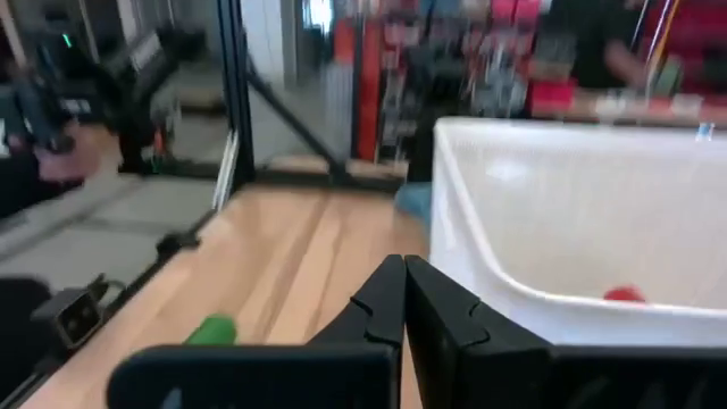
How much distance separates the camera from the surface at (x=200, y=209)? No need to be exact. About 64 cm.
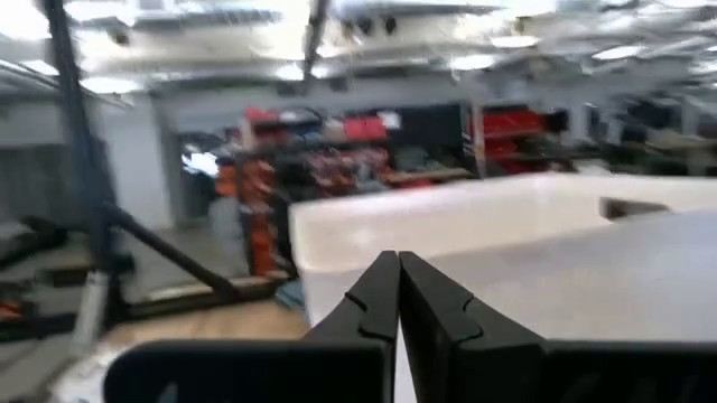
How much distance separates the camera from the surface at (x=159, y=181)? No need to be exact. About 445 cm.
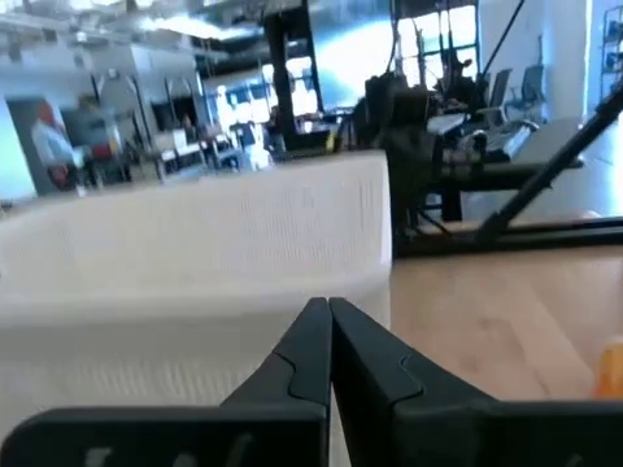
How much distance separates the camera from the surface at (x=192, y=369)? No need to be exact. About 16 cm.
